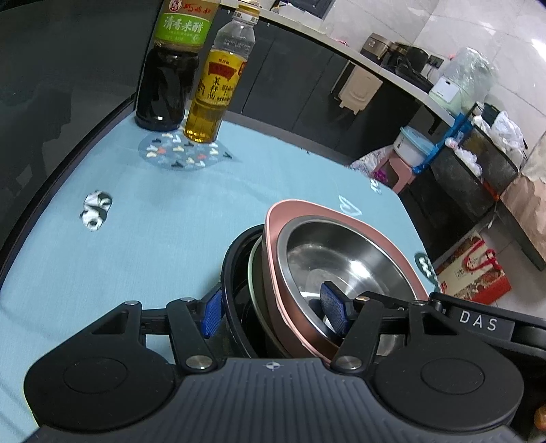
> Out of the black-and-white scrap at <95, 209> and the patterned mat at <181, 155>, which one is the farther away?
the patterned mat
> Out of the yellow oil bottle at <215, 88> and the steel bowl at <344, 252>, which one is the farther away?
the yellow oil bottle
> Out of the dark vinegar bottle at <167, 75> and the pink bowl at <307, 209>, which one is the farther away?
the dark vinegar bottle
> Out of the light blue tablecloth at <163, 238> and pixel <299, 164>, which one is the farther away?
pixel <299, 164>
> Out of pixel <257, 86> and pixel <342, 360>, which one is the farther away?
pixel <257, 86>
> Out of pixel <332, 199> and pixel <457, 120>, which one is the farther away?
pixel <457, 120>
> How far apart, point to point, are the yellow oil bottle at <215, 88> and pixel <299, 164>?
roughly 198 millimetres
